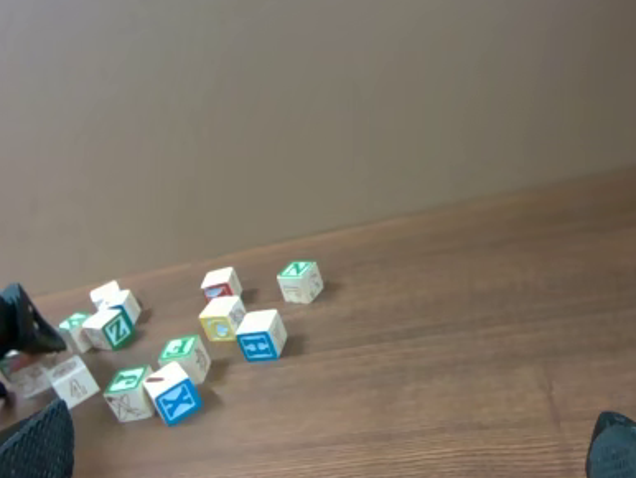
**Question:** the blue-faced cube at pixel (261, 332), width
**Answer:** 3.9 cm

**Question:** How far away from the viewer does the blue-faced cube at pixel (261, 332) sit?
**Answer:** 43.7 cm

